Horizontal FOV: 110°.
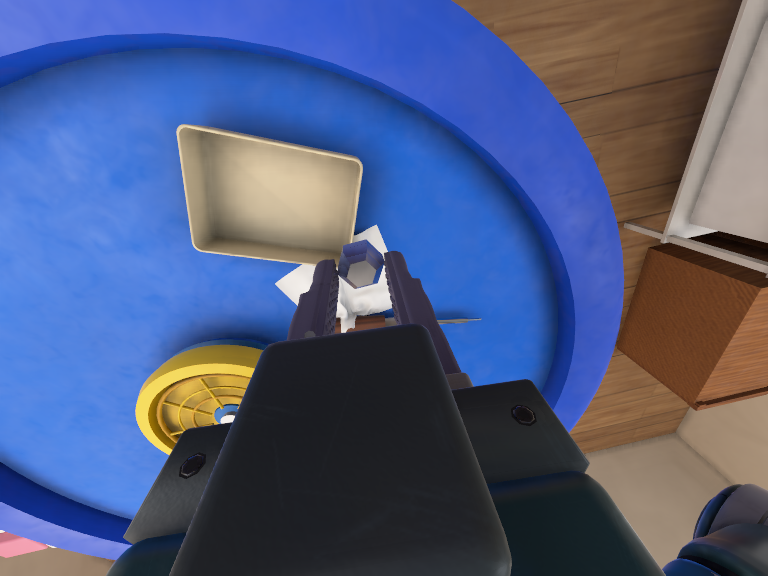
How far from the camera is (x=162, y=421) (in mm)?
413

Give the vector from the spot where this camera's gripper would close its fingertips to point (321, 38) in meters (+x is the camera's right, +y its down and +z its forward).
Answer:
(-0.042, -0.212, 0.077)

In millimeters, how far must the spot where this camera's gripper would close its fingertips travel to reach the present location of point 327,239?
222

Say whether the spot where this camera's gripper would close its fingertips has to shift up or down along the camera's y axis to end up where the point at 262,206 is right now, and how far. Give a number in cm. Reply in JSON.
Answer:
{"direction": "up", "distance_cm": 9.1}

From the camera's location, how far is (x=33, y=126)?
0.282 m

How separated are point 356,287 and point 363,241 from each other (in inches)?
1.14

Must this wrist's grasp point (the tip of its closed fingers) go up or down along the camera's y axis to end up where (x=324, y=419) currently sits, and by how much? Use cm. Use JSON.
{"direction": "down", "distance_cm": 3.0}

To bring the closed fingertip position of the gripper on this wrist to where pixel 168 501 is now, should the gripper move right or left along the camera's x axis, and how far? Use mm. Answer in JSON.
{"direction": "left", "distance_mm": 24}

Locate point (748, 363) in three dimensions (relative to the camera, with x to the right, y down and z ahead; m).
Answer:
(1.581, 0.328, 1.178)

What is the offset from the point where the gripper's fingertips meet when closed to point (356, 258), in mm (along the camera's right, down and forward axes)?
(-2, -5, -11)

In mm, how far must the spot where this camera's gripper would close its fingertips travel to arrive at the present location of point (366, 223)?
219

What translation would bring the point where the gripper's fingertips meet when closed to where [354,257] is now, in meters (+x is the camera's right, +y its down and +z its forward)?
(-0.003, -0.005, -0.010)

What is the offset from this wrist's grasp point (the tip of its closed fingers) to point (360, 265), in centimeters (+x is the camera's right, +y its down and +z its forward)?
(0.1, -0.1, -1.1)

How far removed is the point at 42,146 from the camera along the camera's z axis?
291 millimetres

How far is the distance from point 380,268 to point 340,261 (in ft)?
0.080

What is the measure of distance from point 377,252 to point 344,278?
2.6 cm

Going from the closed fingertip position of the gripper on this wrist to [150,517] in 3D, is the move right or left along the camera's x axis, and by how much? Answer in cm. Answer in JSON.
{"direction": "left", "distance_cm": 2.6}

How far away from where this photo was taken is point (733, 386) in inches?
49.30

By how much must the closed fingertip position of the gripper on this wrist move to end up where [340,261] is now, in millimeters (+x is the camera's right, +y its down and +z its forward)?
(-12, -3, -4)

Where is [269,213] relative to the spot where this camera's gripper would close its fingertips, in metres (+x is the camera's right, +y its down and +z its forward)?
(-0.133, -0.083, 0.181)
